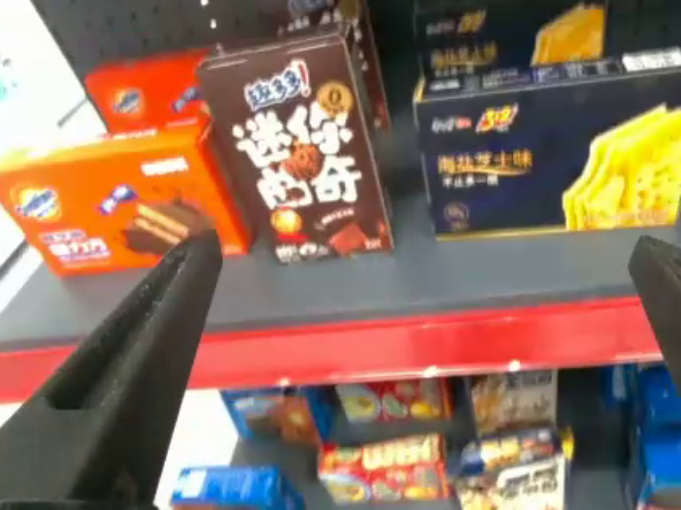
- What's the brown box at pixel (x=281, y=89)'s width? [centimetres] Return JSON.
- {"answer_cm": 9.2}
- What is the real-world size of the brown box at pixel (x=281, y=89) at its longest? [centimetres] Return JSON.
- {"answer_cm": 14.4}
